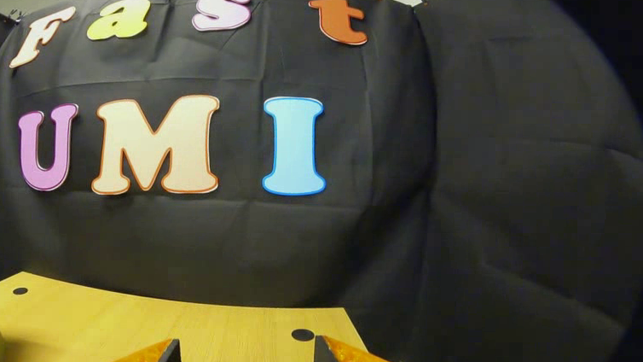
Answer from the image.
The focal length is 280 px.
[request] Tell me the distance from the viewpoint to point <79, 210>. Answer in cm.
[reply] about 53.9 centimeters
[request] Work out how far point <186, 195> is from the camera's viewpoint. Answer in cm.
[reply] about 60.8 centimeters
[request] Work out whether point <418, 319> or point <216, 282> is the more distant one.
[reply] point <418, 319>
